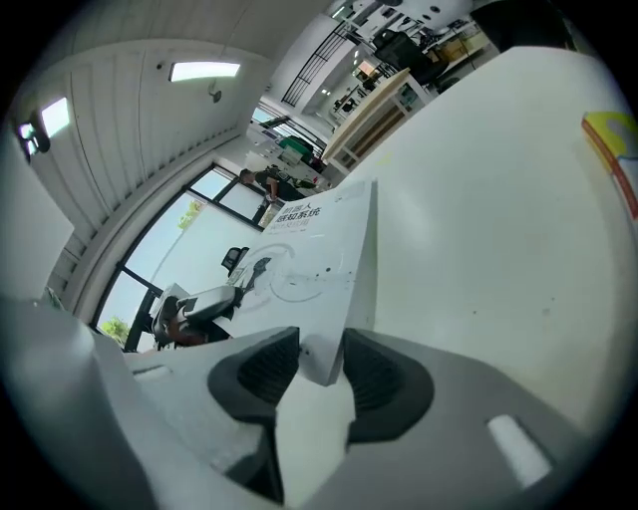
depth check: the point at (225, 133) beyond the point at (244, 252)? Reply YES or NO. YES.
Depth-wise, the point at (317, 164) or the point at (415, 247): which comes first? point at (415, 247)
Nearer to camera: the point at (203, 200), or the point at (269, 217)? point at (203, 200)
